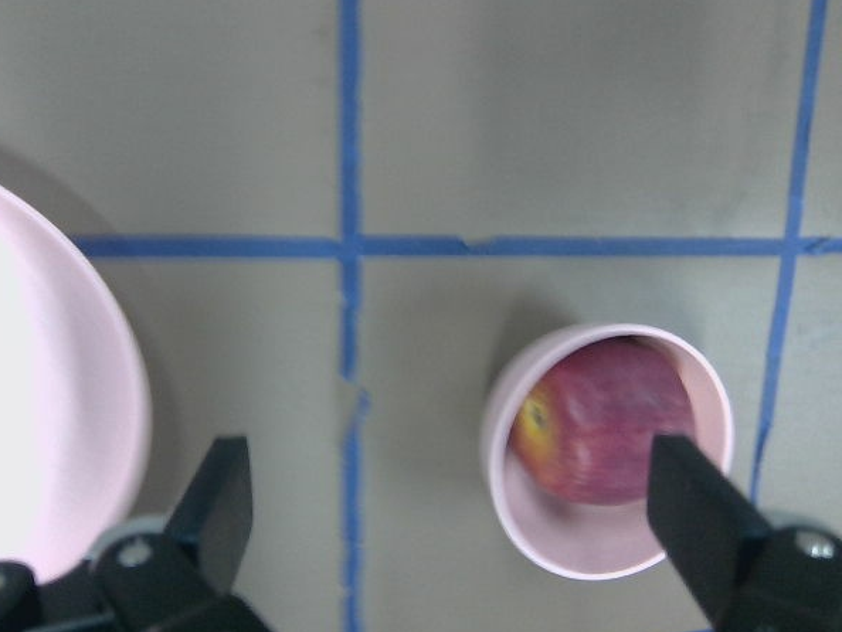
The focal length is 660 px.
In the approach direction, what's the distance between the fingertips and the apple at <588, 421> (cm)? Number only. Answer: 11.4
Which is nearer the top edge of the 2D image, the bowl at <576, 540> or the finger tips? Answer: the finger tips
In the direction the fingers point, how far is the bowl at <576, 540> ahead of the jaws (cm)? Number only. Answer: 13.2
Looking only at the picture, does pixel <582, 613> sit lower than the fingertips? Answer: yes
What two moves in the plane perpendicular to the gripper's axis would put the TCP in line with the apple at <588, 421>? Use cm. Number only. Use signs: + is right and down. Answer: (6.5, 3.7)
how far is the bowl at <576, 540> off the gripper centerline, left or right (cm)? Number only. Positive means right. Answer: 6.7
